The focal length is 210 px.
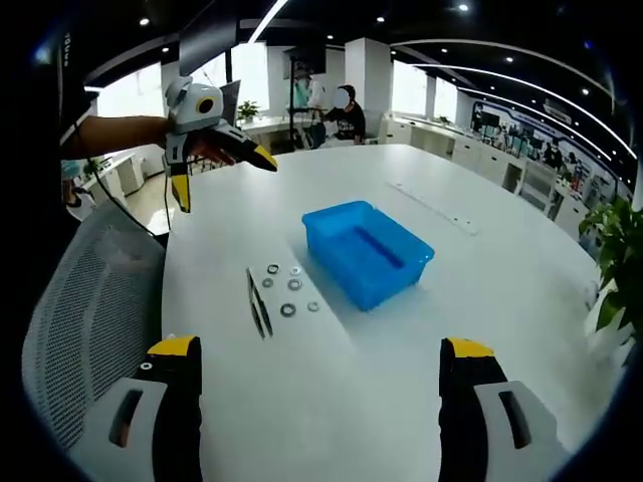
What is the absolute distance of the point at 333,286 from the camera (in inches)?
10.98

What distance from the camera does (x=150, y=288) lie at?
0.835 ft

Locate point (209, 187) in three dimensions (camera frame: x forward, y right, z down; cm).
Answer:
(57.4, -35.2, -18.2)

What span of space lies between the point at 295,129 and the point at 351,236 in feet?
7.24

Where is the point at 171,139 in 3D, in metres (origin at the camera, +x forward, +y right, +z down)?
(0.211, -0.211, -0.149)

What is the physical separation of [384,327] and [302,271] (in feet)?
0.45

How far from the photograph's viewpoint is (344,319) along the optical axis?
238 mm

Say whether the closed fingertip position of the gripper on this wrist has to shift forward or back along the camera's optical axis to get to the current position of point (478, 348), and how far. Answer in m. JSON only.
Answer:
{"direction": "back", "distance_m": 0.049}

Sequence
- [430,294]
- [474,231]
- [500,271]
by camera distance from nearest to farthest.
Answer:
[430,294], [500,271], [474,231]

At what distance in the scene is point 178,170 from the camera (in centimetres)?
20.9

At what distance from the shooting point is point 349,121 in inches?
79.46

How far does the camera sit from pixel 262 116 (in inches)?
119.61

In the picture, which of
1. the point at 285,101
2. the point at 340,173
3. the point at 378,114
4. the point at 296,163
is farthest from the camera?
the point at 285,101

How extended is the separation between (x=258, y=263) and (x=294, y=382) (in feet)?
0.61

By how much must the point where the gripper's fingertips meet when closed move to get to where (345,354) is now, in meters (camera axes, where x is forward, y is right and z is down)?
(0.077, 0.019, 0.053)

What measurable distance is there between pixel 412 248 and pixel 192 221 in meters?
0.45

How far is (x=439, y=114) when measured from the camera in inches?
157.71

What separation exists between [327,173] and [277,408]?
1.980ft

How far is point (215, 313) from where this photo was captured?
23.7 centimetres

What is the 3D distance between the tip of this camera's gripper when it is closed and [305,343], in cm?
10.0

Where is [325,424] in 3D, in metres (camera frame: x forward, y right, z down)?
(0.142, 0.001, 0.161)

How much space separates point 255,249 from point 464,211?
50.1 centimetres

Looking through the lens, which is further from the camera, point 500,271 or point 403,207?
point 403,207

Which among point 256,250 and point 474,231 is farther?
point 474,231

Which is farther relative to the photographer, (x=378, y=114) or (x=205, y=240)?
(x=378, y=114)

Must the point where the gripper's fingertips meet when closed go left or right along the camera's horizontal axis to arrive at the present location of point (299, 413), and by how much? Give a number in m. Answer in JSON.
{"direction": "left", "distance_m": 0.026}

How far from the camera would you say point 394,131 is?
9.728 ft
